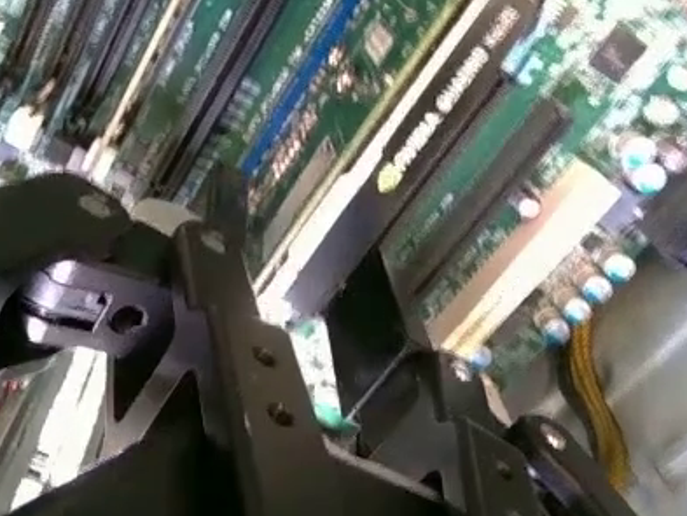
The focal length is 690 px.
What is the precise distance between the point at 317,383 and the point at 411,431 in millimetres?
124

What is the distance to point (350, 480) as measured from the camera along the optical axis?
0.280ft

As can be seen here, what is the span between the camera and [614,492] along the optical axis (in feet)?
0.359

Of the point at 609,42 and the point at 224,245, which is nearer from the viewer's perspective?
the point at 224,245

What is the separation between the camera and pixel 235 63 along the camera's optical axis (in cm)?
17.9

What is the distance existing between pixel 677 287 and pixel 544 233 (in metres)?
0.045

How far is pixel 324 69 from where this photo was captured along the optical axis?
0.540 feet

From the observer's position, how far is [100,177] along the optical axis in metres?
0.176

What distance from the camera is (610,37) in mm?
188

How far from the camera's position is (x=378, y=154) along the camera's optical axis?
126mm

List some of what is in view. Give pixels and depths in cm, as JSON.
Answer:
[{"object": "gpu", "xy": [415, 111], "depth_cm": 12.3}]

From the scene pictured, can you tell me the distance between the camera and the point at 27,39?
170 mm

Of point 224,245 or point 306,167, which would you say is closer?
point 224,245

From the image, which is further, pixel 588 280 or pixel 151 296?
pixel 588 280

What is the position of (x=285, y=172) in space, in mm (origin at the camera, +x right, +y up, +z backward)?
(-13, 19, -152)

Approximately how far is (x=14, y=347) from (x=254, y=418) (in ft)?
0.126

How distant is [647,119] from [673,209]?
0.026 metres

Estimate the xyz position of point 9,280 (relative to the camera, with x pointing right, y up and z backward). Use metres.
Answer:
(-0.042, -0.003, -0.082)
